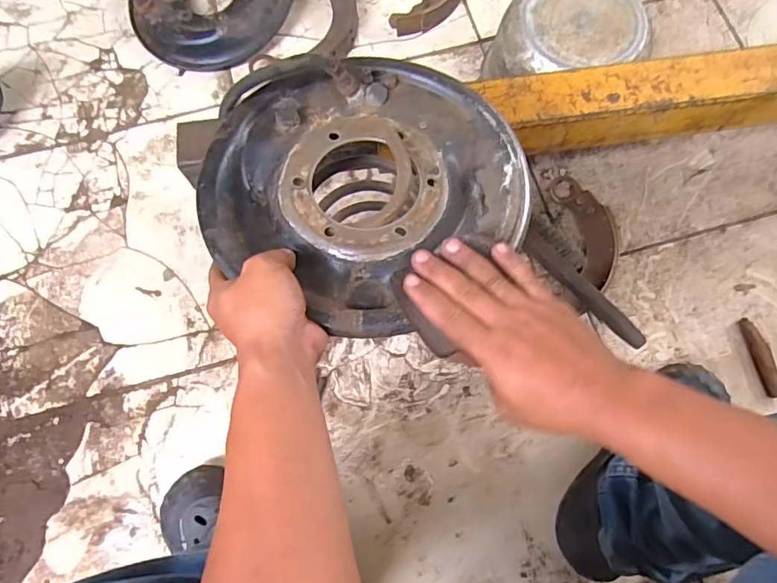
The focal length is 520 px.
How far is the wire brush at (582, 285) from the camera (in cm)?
68.3
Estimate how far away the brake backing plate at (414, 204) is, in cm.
43.5
